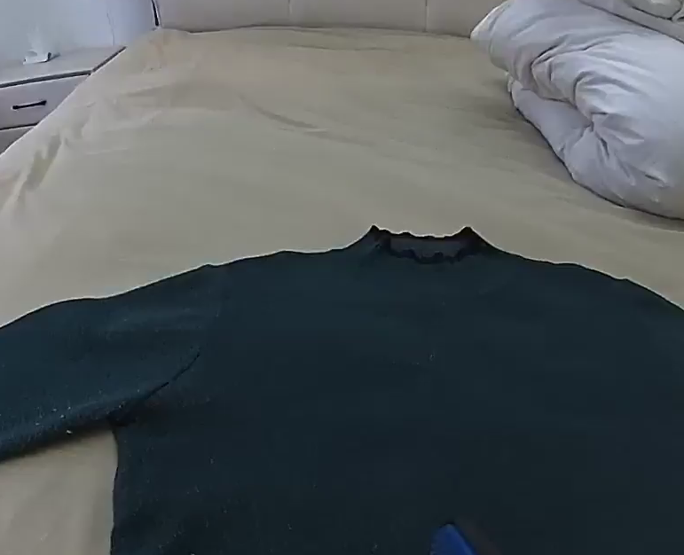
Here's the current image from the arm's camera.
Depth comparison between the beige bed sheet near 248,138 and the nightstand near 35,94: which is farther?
the nightstand
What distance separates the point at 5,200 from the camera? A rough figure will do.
roughly 54 centimetres
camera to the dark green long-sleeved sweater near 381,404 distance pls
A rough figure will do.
roughly 33 centimetres
